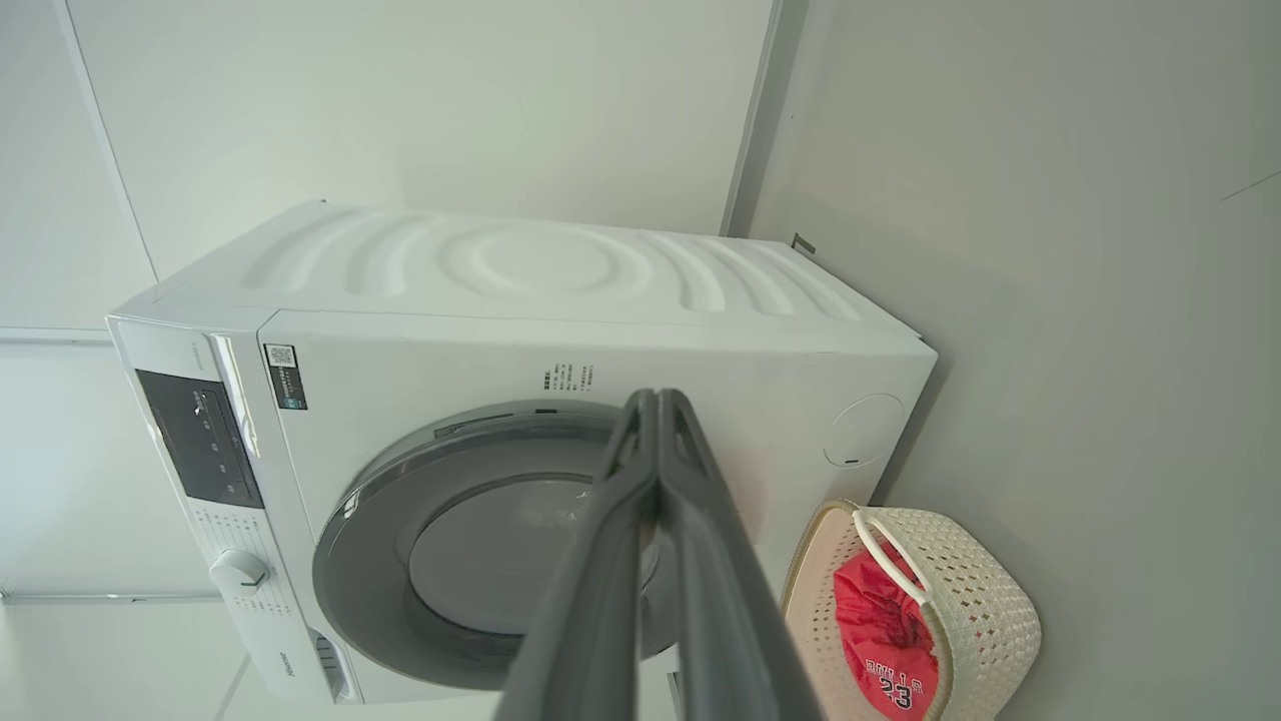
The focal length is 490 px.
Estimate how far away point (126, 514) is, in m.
1.261
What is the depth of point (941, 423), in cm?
53.9
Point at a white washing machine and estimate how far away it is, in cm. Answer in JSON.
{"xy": [388, 362], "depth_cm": 43.8}
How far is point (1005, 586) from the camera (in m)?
0.421
